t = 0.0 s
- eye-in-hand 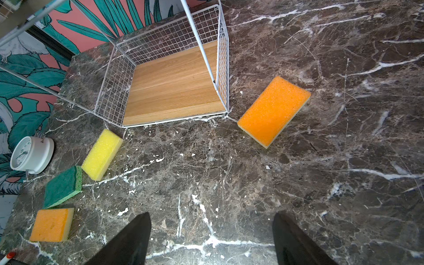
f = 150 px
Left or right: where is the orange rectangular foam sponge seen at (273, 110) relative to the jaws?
Pretty sure it's right.
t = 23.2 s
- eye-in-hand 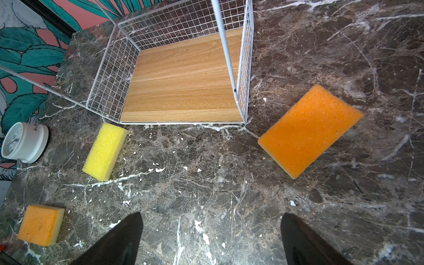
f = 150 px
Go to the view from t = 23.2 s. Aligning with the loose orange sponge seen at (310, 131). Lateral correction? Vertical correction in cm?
Correction is 14.1cm to the right and 0.2cm up.
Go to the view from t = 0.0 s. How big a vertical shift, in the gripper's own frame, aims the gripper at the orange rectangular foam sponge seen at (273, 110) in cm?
0.6cm up relative to the gripper axis.
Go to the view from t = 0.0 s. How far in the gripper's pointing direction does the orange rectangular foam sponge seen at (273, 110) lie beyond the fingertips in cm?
20.0cm ahead.
